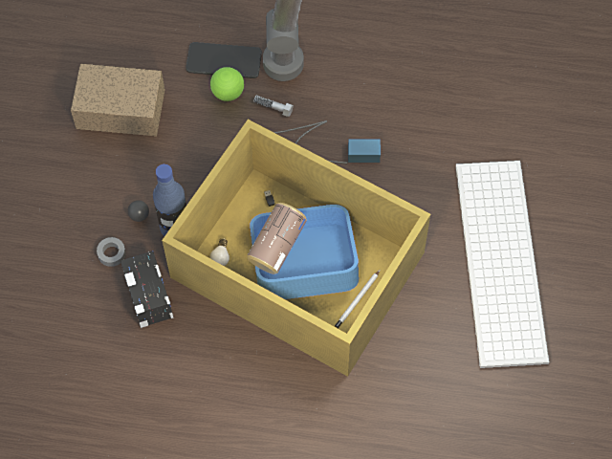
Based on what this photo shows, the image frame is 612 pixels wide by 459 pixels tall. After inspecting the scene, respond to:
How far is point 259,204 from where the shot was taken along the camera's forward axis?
9.320 feet

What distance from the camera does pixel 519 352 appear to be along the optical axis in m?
2.685

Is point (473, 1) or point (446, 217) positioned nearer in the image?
point (446, 217)

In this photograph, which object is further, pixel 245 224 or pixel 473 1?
pixel 473 1

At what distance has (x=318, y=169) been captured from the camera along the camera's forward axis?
271.2 centimetres

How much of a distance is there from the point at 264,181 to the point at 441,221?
0.364 metres

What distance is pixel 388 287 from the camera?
8.575ft

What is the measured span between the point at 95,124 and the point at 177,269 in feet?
1.282

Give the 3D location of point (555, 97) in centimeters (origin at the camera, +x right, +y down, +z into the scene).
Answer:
(51.7, -27.5, 294.9)

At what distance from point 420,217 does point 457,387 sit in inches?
12.98

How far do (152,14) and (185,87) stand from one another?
0.198 m

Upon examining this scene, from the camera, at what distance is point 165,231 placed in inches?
109.66

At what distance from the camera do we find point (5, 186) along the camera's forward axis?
2.864 metres

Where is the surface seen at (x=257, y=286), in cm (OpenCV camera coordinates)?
(-8.8, 10.3, 258.0)

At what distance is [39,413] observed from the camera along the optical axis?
2.655 metres

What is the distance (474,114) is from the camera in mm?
2932
